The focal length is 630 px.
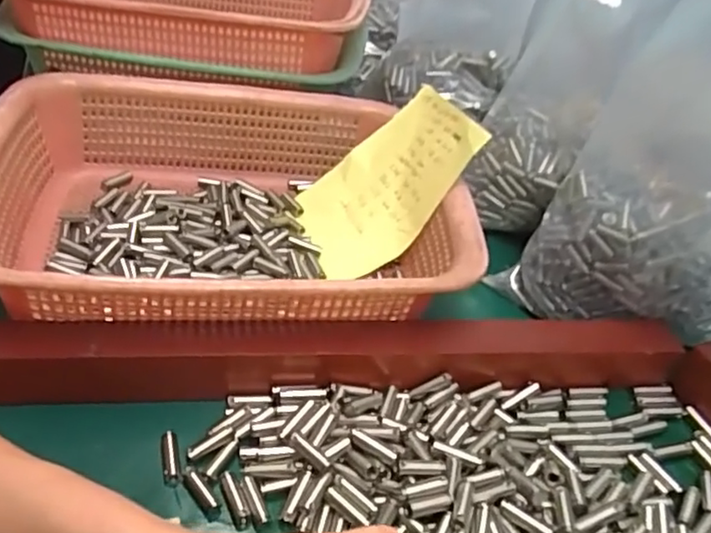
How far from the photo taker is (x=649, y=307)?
396 mm

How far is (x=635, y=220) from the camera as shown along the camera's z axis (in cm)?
38.3

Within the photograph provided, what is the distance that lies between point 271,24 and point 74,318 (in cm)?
26.0

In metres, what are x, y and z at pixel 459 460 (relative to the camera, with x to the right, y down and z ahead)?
(0.051, 0.097, 0.319)

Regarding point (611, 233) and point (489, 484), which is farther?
point (611, 233)

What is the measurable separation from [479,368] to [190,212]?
21.5cm

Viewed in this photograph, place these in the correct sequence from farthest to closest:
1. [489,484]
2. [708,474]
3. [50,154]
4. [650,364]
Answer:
[50,154] > [650,364] > [708,474] > [489,484]

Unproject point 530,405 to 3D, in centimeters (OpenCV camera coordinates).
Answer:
(10.0, 7.9, 36.7)

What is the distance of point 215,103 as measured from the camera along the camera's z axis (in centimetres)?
46.1

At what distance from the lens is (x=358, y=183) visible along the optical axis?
47.8cm

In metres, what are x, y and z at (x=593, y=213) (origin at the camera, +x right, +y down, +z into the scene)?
(0.143, -0.032, 0.392)

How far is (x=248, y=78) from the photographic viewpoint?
484mm

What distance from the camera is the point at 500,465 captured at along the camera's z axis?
0.319 m

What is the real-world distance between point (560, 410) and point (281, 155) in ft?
0.916

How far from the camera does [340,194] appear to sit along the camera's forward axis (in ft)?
1.574

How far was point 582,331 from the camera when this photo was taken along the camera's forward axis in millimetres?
383

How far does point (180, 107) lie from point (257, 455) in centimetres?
26.8

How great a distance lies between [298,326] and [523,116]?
0.257m

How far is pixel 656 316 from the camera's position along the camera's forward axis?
0.401m

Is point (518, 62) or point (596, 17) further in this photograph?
point (518, 62)

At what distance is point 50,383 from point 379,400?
0.566ft

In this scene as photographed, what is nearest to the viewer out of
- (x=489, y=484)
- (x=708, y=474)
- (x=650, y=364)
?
(x=489, y=484)
